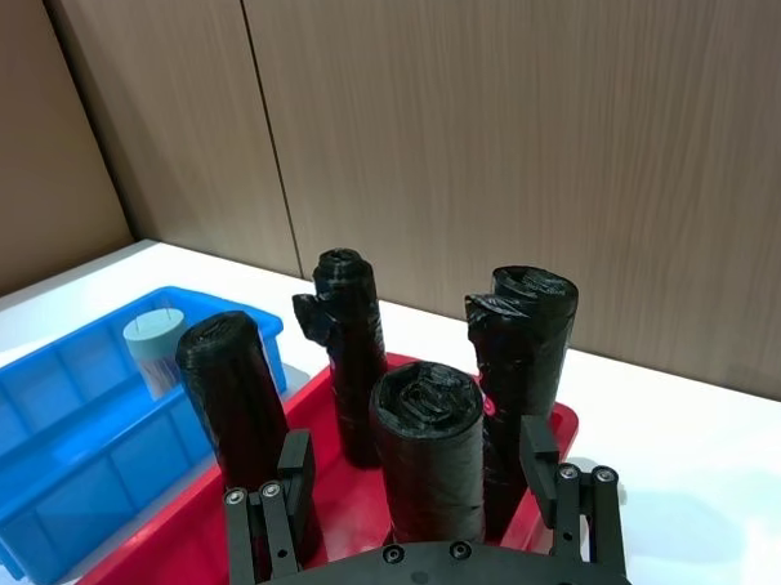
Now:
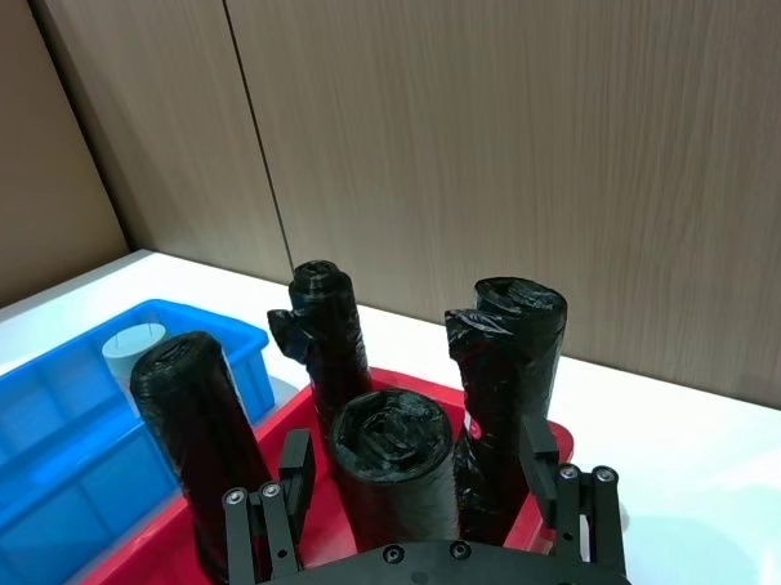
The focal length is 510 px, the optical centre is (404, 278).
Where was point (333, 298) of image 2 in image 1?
[356, 284]
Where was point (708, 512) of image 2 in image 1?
[699, 488]
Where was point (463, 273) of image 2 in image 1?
[468, 266]
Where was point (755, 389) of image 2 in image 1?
[744, 378]
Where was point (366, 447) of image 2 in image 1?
[405, 411]
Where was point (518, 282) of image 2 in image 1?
[532, 271]
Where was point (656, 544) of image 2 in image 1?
[652, 517]
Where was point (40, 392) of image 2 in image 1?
[58, 374]
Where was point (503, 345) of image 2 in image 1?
[520, 327]
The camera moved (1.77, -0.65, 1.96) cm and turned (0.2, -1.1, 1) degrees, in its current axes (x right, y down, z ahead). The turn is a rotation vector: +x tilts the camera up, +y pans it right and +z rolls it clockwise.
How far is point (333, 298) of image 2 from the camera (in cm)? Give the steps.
Match in image 1: (356, 284)
Lens distortion: small
Corrected for the turn = (356, 284) rotated by (-0.2, 1.1, -1) degrees = (366, 287)
Shift in x = 366 - 333 = 33 px
Pixels from centre = 366 - 404 = -38 px
Depth = (focal length * move right - pixels from centre * move ahead) / shift = (510 * 1.77 - (-38) * 1.96) / 33 = (902.7 - (-74.48)) / 33 = 977.18 / 33 = 29.6 cm
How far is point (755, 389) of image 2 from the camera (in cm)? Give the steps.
Match in image 1: (744, 378)
Lens distortion: small
Corrected for the turn = (744, 378) rotated by (-0.2, 1.1, -1) degrees = (760, 375)
Shift in y = 375 - 389 = -14 px
Pixels from centre = 375 - 278 = 97 px
Depth = (focal length * move down - pixels from centre * move ahead) / shift = (510 * (-0.65) - 97 * 1.96) / (-14) = (-331.5 - 190.12) / (-14) = -521.62 / (-14) = 37.3 cm
